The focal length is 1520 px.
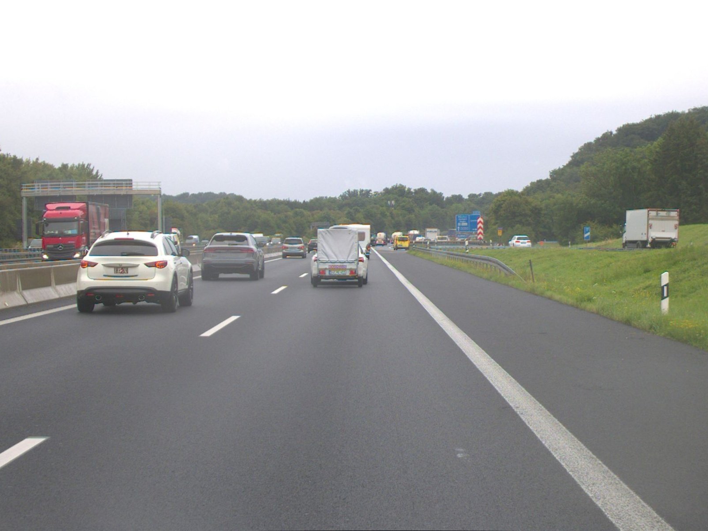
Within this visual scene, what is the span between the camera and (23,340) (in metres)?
22.1

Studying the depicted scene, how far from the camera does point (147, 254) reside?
2936 cm

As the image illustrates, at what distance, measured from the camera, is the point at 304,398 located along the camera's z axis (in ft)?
47.7

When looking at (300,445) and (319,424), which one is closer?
(300,445)

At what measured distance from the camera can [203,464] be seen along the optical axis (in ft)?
33.4

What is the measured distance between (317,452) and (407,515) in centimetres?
242

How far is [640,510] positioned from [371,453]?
2.70 meters

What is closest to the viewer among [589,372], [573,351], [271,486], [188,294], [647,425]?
[271,486]

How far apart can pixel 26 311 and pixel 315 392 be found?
16518mm

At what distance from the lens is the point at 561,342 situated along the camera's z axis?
22223 millimetres

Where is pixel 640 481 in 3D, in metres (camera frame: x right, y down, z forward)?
(1.82, 1.36, 9.60)

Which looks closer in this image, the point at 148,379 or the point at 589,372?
the point at 148,379

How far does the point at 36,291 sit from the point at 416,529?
26037 millimetres

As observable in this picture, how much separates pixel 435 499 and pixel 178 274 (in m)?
21.0

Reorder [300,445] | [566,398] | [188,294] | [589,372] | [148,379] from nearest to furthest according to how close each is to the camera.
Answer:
[300,445]
[566,398]
[148,379]
[589,372]
[188,294]

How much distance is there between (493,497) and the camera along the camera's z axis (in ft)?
29.5

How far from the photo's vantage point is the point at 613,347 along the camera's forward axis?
2122 centimetres

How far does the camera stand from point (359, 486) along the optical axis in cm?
936

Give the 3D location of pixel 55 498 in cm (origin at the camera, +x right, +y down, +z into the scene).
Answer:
(-175, 136, 895)

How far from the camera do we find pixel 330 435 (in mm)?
11781

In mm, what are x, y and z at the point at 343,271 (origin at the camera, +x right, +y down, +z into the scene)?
(-308, 171, 45520)

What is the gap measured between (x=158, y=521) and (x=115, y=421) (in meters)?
4.38

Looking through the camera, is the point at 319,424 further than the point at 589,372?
No
